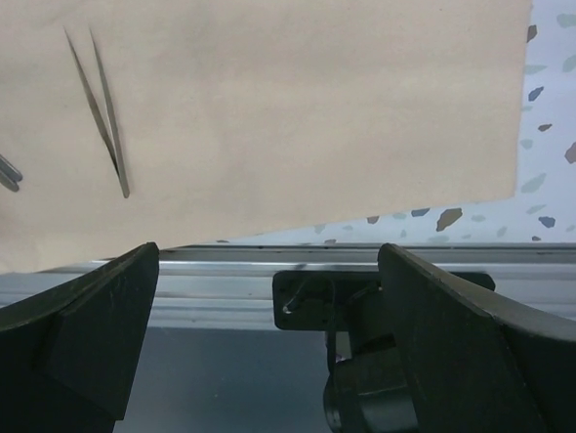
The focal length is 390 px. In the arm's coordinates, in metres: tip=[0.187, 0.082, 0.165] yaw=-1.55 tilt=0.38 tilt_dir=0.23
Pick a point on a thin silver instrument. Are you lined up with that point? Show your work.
Thin silver instrument: at (114, 150)
Where the gripper would land: (287, 127)
Offset right in the image ≈ -0.137 m
Offset up in the image ≈ -0.020 m
Image right, in the arm's axes = (cos(yaw), sin(yaw)) = (cos(-1.55), sin(-1.55)) = (0.021, -1.000)
Image up, in the arm's axes = (-sin(yaw), cos(yaw)) = (1.000, 0.021)
Move = offset right · image right + offset up · image up = -0.137 · (0.021, -1.000) + (-0.020) · (1.000, 0.021) = (-0.023, 0.137) m
Target = tip + move = (0.187, 0.082) + (-0.023, 0.137) = (0.164, 0.219) m
Distance to move = √((-0.023)² + 0.137²) = 0.139 m
Lined up (within 0.02 m)? 0.139 ≥ 0.02, so no
